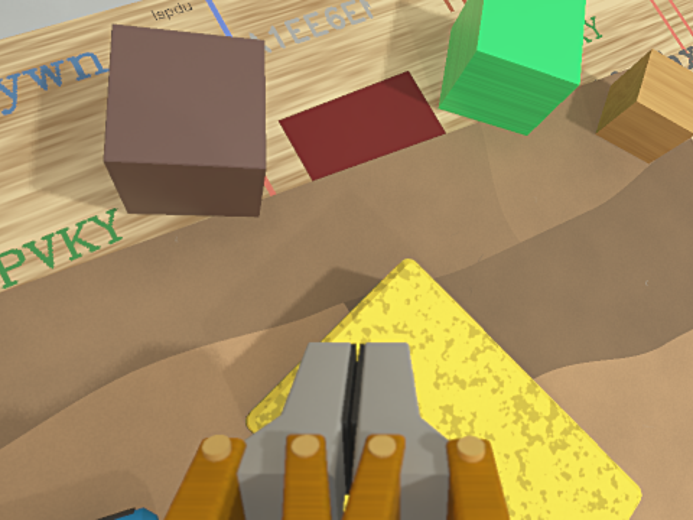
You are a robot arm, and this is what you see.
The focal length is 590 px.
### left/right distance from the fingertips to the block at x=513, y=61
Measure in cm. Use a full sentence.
Laterally, the block at x=513, y=61 lies away from the gripper tips by 4.7 centimeters to the right.

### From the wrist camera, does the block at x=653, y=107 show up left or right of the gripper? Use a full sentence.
Relative to the end effector, the block at x=653, y=107 falls on the right.

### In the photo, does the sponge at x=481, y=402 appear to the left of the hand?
No.

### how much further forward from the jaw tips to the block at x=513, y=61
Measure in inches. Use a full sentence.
Along the gripper's pointing direction, the block at x=513, y=61 lies ahead of the fingertips by 4.0 inches.

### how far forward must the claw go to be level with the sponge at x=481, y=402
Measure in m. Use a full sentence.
Ignoring sideways offset, the sponge at x=481, y=402 is ahead of the fingertips along the tool axis by 0.026 meters.

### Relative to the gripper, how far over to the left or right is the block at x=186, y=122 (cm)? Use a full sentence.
Relative to the jaws, the side-to-side position of the block at x=186, y=122 is 4.9 centimeters to the left.

